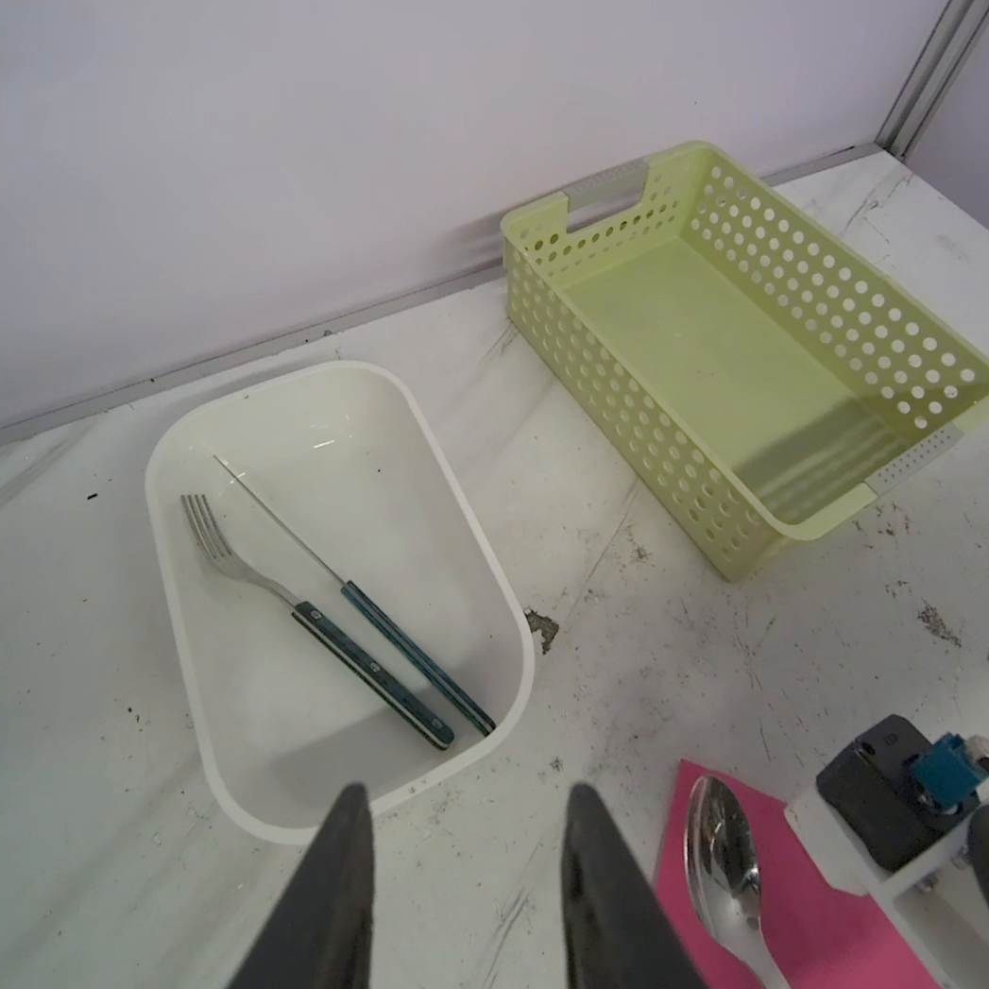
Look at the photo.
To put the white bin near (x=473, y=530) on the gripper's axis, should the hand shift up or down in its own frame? down
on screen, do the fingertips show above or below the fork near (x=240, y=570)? Below.
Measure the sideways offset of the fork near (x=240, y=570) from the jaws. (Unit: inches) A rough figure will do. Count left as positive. 6
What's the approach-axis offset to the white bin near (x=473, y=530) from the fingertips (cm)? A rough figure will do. 24
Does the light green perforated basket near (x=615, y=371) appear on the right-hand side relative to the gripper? Yes.
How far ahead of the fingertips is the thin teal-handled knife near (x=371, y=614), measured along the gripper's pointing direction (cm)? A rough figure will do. 24
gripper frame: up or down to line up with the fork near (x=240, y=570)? down
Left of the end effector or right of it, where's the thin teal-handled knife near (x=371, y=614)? left
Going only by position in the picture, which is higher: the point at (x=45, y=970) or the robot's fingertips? The robot's fingertips.
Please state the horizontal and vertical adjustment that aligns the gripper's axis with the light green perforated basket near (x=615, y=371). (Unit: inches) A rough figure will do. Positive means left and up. (-4, -2)
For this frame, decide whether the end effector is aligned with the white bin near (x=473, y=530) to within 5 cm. No.
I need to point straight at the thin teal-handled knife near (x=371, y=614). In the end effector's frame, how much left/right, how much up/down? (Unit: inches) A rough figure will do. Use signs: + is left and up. (2, -6)
